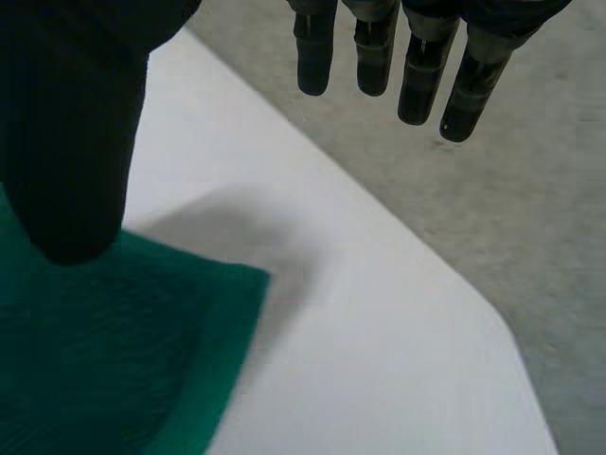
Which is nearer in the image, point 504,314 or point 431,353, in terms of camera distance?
point 431,353

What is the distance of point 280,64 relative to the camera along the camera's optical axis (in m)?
0.496

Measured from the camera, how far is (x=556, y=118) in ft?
1.410

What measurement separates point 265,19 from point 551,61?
13.51 inches

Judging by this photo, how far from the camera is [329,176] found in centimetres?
48.3

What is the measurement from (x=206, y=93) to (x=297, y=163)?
132 millimetres

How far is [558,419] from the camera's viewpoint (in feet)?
1.842

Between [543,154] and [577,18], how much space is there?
0.476 ft

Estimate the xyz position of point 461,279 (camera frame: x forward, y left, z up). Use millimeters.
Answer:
(519, -226, -76)

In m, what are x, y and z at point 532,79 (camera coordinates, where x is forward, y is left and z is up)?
(0.423, -0.267, 0.166)

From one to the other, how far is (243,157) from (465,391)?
0.295 meters

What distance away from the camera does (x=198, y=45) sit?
0.494 meters

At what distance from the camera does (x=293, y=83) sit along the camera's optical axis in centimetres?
50.0

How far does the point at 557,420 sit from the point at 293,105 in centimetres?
61.3

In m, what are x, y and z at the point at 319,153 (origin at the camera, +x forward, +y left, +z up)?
(0.507, -0.027, 0.097)

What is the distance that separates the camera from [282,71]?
49.8cm

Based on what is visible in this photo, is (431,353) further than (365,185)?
No

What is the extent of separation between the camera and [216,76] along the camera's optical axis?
46.6 cm

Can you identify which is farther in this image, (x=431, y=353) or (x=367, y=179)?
(x=367, y=179)

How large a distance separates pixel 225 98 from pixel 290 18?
0.139 meters

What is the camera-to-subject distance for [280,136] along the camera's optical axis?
47.1cm
